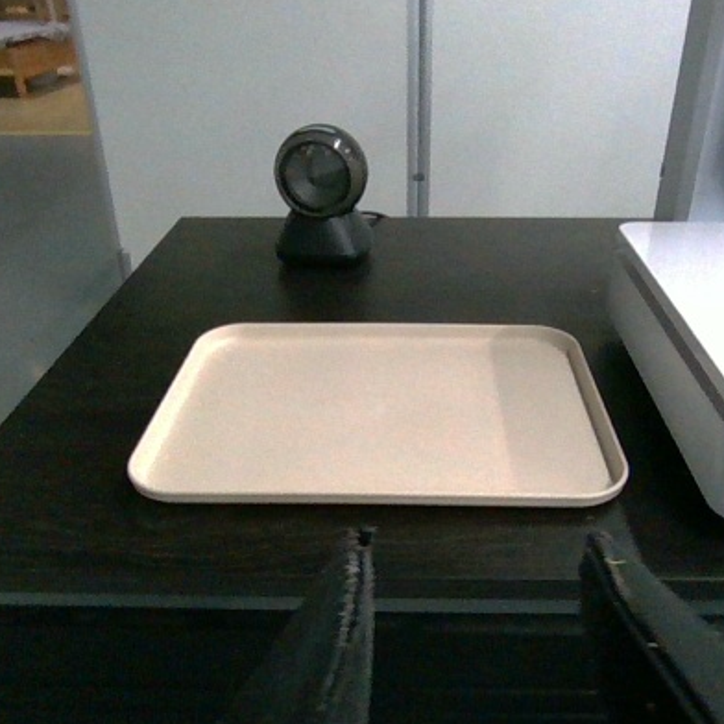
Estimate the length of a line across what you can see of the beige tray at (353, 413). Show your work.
Physical size: about 30.0 cm
Edge pixels: (156, 412), (607, 416)
Apparent size = sqrt((607 - 156)^2 + (416 - 412)^2) = 451 px
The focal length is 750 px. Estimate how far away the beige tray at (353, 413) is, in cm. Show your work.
Distance = focal length * physical size / apparent size = 750 * 30.0 / 451 = 49.9 cm
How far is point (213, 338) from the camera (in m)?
0.59
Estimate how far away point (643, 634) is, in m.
0.08
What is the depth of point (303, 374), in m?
0.56
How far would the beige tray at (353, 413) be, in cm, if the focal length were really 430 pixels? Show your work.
Distance = focal length * physical size / apparent size = 430 * 30.0 / 451 = 28.6 cm
